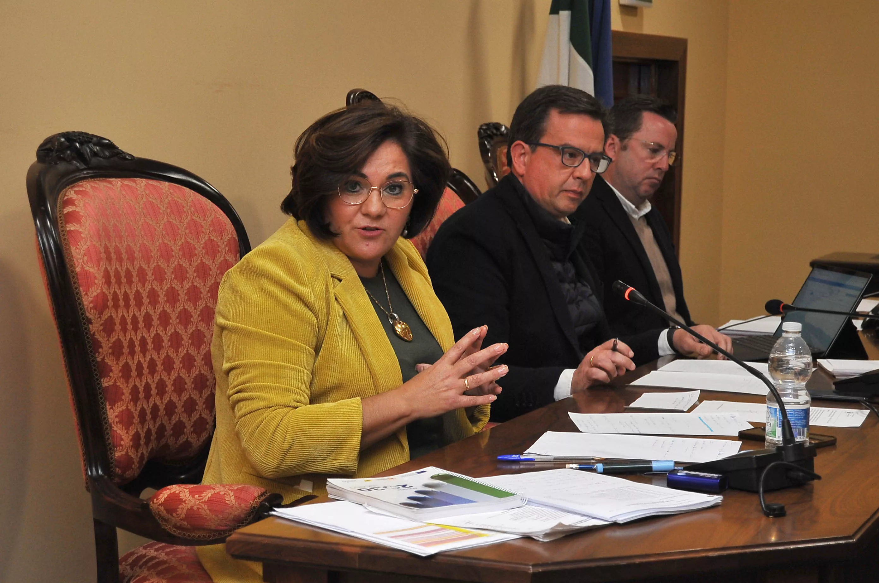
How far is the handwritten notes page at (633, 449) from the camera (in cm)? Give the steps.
Edge pixels: (534, 442), (737, 453)
Physical size parallel to the image plane ≈ 28.2 cm
Size in the image = √((737 − 534)² + (453 − 442)²) = 203 px
Focal length ≈ 2340 px
Distance from the camera = focal length × physical size ÷ size in the image = 2340 × 28.2 ÷ 203 = 325.1 cm
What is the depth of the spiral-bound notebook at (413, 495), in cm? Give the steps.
Edge pixels: (326, 486), (525, 501)
Physical size parallel to the image plane ≈ 25.4 cm
Size in the image = √((525 − 326)² + (501 − 486)²) = 200 px
Distance from the camera = focal length × physical size ÷ size in the image = 2340 × 25.4 ÷ 200 = 297.2 cm
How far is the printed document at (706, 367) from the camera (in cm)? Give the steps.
Edge pixels: (665, 364), (767, 370)
Physical size parallel to the image plane ≈ 17.3 cm
Size in the image = √((767 − 665)² + (370 − 364)²) = 102 px
Distance from the camera = focal length × physical size ÷ size in the image = 2340 × 17.3 ÷ 102 = 396.9 cm
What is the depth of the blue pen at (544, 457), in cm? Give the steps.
Edge pixels: (497, 457), (605, 458)
Physical size parallel to the image plane ≈ 14.7 cm
Size in the image = √((605 − 497)² + (458 − 457)²) = 108 px
Distance from the camera = focal length × physical size ÷ size in the image = 2340 × 14.7 ÷ 108 = 318.5 cm
